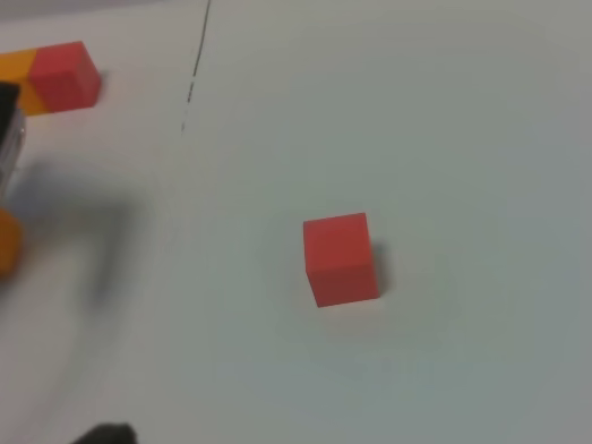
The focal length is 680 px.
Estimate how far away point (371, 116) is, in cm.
52.5
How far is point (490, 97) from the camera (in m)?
0.520
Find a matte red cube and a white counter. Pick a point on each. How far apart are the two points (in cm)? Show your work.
Matte red cube: pixel (341, 258), depth ≈ 39.1 cm
White counter: pixel (543, 170), depth ≈ 46.8 cm
Difference in the image plane ≈ 15.0 cm
Depth difference = 46.8 - 39.1 = 7.7 cm
Distance = √(difference in the image plane² + depth difference²) = √(15.0² + 7.7²) = 16.9 cm
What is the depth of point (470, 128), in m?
0.502
